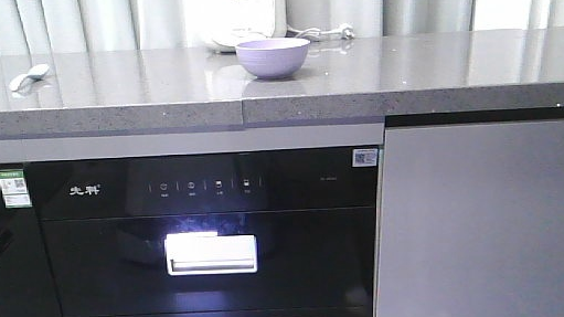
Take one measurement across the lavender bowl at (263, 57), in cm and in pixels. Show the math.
Actual span: about 11.7 cm
Edge pixels: (237, 57), (305, 57)
Span in pixels = 305 - 237 = 68 px
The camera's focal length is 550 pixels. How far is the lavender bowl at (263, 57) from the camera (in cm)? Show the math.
Distance from the camera = focal length * actual span / span in pixels = 550 * 11.7 / 68 = 94.6 cm
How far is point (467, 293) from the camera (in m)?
1.00
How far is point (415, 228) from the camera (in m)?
0.95
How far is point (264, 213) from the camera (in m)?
0.95
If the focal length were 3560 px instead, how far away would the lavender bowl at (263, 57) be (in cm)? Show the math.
Distance from the camera = focal length * actual span / span in pixels = 3560 * 11.7 / 68 = 612.5 cm
